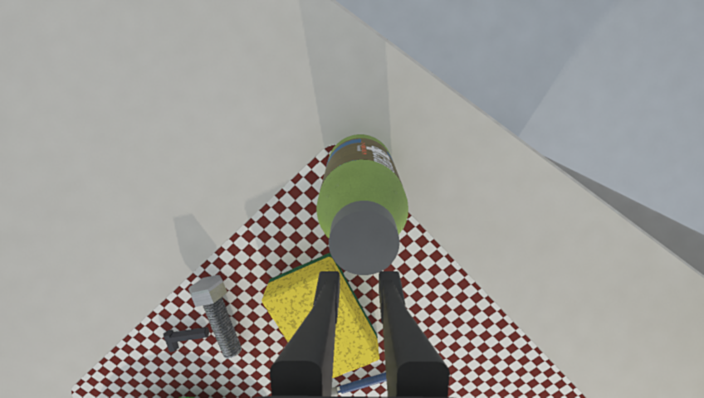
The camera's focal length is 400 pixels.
wrist view, how much up or down to line the jaws with the hex key (inches)?
Down by 5.3 in.
How far off is the bolt from the hand's fingertips (inches)?
8.0 in.
My fingers vs the hex key: how far apart, left to right (inches)?
Left by 5.7 in.
Gripper needs to go left or right to reach the sponge?
Left.
How far is point (158,67) laterally from where the fingertips are (inches)?
Left by 5.4 in.
